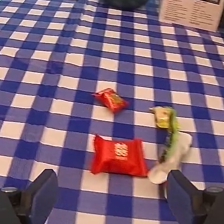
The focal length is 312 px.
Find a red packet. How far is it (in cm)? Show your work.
Pixel: (118, 155)
Endpoints: (118, 174), (121, 140)
Apparent size = sqrt((121 - 118)**2 + (174 - 140)**2) = 34 px
Actual size ~ 3.8 cm
Distance = focal length * actual size / apparent size = 312 * 3.8 / 34 = 34.9 cm
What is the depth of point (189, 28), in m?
0.652
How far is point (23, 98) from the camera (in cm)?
41.6
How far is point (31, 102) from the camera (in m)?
0.412
